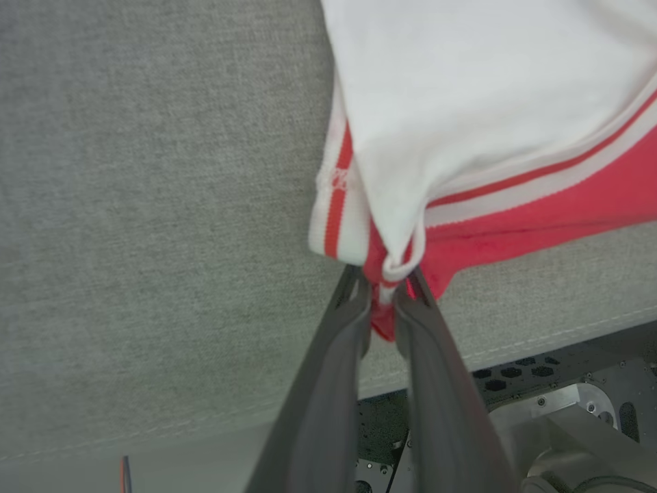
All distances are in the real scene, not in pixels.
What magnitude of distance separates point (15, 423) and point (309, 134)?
0.15 metres

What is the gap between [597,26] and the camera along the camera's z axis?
100 mm

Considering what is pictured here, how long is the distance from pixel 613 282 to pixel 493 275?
0.181 feet

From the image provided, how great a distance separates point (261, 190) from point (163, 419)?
0.09 metres

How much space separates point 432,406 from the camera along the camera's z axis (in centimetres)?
6.1

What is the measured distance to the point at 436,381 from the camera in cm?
6.4

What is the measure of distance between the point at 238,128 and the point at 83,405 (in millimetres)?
115

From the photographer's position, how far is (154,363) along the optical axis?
0.414ft

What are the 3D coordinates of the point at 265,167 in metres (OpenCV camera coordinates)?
(-0.021, -0.026, 0.113)

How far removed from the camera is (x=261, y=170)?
0.11m

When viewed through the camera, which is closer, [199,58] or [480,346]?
[199,58]

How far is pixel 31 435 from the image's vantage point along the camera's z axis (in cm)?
13.2

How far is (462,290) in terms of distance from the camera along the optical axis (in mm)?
123

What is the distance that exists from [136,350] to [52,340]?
0.092 feet

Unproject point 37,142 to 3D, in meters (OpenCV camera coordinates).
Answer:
(-0.091, -0.033, 0.111)

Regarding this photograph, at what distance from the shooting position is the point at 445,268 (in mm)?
117

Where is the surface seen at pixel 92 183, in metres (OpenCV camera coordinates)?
(-0.075, -0.020, 0.113)

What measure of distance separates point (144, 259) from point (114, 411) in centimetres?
6.0

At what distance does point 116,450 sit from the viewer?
13.5 cm
